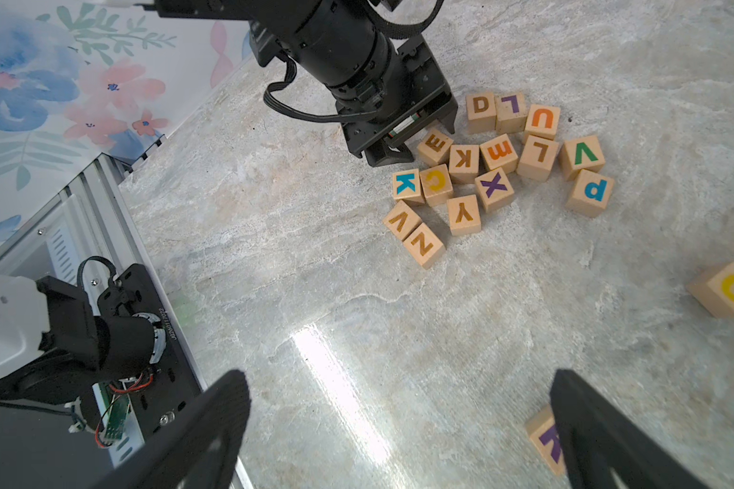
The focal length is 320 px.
**Question:** To put the wooden block at pixel [723, 289] where the light-wood letter block at pixel [588, 200] is, should it go right or left in the photo?
**Answer:** Left

**Question:** If the gripper travels 30 centimeters the way it's pointing, do its fingertips stop short of the point level with the light-wood letter block at pixel [588, 200]? Write 1 for yes and 0 for no.
**Answer:** 0

**Question:** When the light-wood letter block at pixel [588, 200] is moved to the wooden block at pixel [723, 289], is the motion up or down in the image?
**Answer:** Down

